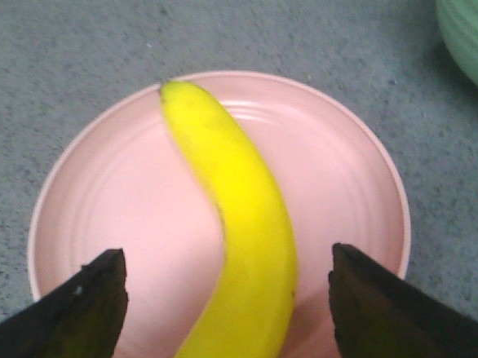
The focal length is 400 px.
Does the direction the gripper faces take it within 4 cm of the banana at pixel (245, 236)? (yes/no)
yes
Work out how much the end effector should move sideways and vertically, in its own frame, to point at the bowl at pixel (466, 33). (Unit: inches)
right by 5.3 / up by 2.7
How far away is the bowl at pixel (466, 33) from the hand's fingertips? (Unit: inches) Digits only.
8.1
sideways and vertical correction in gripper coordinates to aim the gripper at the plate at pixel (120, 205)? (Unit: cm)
left by 6.2 / down by 2.9
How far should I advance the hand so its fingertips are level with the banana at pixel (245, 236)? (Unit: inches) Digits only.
2.5
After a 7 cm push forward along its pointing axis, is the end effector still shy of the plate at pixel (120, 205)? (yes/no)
yes
